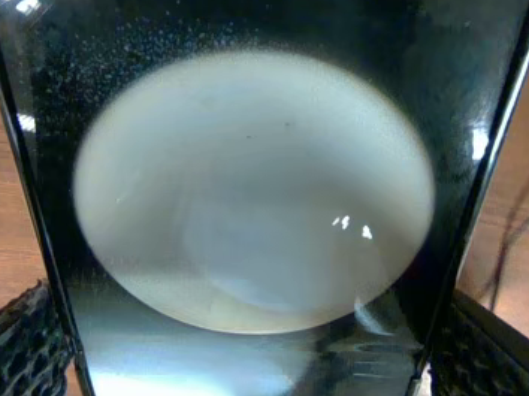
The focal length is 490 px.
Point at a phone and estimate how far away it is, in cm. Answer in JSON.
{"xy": [260, 32], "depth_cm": 6.0}
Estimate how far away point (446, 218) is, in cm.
7.3
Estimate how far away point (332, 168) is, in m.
0.07
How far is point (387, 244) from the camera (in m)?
0.08
